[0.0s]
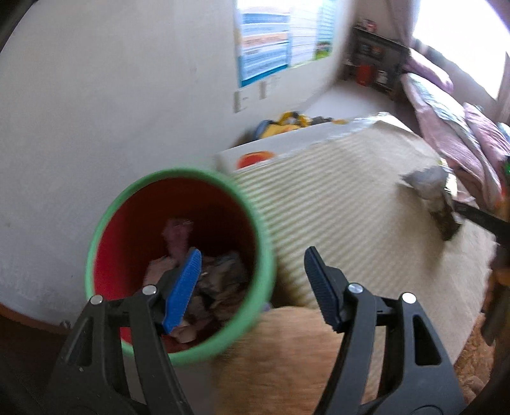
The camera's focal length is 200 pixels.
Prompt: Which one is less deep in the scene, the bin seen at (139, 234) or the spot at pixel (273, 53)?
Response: The bin seen at (139, 234).

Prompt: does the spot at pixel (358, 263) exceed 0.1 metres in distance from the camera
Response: Yes.

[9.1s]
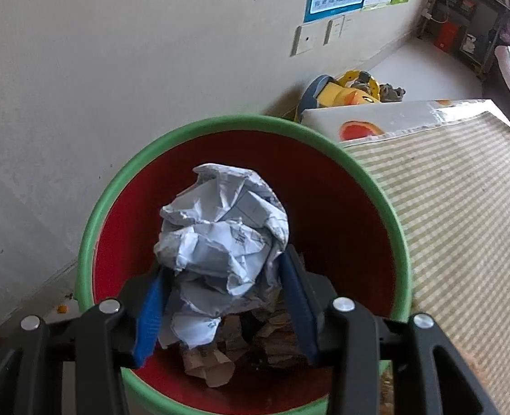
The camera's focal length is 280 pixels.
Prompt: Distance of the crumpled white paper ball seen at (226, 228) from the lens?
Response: About 0.104 metres.

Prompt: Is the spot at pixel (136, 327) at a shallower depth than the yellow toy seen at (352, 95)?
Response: Yes.

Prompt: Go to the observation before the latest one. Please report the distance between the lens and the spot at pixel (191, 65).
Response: About 0.406 metres.

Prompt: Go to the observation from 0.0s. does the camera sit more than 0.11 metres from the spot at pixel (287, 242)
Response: Yes.

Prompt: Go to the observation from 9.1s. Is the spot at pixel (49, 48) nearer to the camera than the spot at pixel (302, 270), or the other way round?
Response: The spot at pixel (302, 270).

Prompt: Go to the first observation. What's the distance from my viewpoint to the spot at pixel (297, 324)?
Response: About 0.127 metres.

